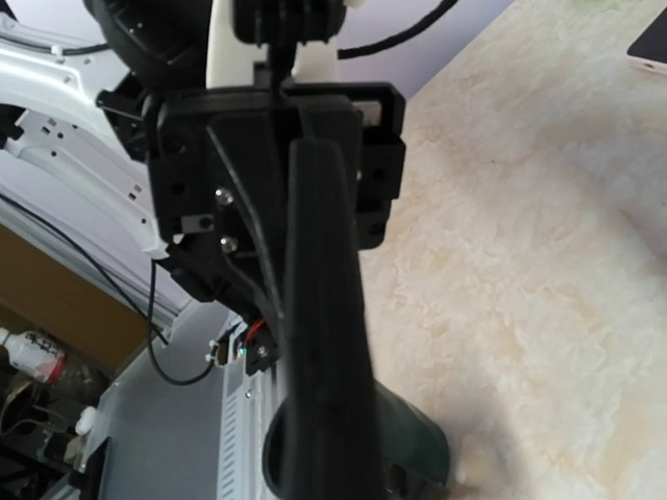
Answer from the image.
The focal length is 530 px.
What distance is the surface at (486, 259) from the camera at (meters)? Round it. About 0.40 metres.
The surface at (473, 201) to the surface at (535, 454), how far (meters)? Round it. About 0.24 metres.
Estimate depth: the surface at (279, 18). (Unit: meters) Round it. About 0.16 metres.
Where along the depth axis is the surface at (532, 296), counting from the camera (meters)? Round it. About 0.34 metres.
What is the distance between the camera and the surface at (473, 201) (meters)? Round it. About 0.46 metres.
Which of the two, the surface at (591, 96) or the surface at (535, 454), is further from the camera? The surface at (591, 96).
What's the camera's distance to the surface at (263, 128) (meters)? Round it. About 0.17 metres.
